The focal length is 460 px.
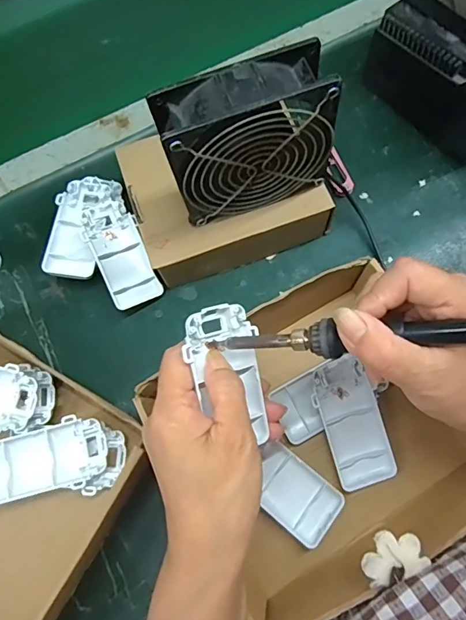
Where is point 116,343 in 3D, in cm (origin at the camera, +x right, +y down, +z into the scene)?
(-10.2, 2.8, 40.8)

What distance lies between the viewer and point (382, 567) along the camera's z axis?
28.2 centimetres

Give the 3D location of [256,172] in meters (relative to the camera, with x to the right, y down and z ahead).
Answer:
(0.018, -0.103, 0.332)

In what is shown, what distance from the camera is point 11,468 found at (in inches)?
14.27

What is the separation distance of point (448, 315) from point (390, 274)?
0.120 feet

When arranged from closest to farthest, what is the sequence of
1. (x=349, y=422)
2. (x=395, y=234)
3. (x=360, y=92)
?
(x=349, y=422), (x=395, y=234), (x=360, y=92)

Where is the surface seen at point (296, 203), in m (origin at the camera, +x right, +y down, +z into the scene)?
(0.055, -0.093, 0.390)

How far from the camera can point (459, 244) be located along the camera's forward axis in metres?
0.419

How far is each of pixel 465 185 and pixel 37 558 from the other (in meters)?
0.501

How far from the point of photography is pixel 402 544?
28.3 cm

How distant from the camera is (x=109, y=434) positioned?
370 mm

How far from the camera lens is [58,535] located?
0.381 m

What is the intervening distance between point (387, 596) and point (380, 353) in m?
0.148

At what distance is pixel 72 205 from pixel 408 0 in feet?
1.194

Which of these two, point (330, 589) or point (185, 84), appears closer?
point (185, 84)

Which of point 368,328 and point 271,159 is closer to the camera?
point 368,328

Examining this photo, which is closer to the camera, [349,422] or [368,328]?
[368,328]

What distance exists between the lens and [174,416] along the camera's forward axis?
0.853 ft

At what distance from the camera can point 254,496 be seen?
256 millimetres

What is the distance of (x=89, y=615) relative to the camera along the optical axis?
35.6 cm

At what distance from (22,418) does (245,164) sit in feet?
0.842

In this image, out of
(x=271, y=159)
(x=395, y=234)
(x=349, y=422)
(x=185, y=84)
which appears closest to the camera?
(x=185, y=84)

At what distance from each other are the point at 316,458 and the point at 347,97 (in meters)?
0.358
